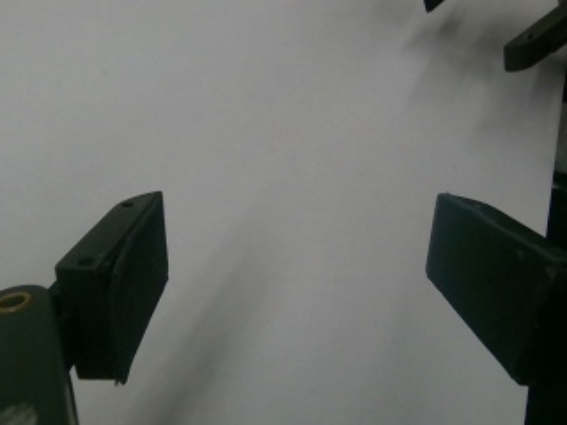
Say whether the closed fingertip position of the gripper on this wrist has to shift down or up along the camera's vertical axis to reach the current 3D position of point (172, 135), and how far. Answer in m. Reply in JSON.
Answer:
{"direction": "up", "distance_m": 0.041}

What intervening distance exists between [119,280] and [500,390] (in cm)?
16.6

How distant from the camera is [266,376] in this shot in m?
0.14

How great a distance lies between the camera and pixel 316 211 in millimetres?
189

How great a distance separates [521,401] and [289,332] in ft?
0.33

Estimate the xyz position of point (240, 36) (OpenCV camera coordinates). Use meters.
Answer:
(-0.028, -0.113, 0.245)

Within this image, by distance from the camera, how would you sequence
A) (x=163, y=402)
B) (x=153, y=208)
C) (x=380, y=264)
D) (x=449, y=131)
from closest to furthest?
(x=153, y=208) → (x=163, y=402) → (x=380, y=264) → (x=449, y=131)

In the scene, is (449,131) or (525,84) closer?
(449,131)

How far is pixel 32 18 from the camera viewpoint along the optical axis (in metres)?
0.21

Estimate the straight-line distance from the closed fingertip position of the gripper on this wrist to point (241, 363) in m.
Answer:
0.07

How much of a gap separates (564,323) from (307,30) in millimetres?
244

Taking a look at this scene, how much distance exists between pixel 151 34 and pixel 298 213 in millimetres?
143

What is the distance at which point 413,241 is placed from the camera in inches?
7.65

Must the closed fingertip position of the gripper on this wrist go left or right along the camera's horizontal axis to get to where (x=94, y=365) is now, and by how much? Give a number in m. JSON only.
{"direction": "left", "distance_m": 0.038}

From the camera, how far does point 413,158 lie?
22.5cm

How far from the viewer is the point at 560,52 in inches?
12.81

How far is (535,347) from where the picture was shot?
0.07 meters

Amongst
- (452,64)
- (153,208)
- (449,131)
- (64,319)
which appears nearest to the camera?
(64,319)

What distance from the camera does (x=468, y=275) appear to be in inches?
3.58

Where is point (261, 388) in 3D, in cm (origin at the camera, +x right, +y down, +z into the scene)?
(-0.8, 6.6, 14.3)

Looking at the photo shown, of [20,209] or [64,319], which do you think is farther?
[20,209]

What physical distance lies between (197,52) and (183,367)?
0.18 meters

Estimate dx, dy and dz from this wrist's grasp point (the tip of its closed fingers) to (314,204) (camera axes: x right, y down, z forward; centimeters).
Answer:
(1.2, -0.6, 8.0)

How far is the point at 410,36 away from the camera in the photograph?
29.1 centimetres

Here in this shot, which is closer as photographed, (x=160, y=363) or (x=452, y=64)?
(x=160, y=363)

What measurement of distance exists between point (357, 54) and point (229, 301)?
0.20 metres

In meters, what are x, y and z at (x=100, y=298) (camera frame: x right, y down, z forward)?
(-0.032, 0.015, 0.065)
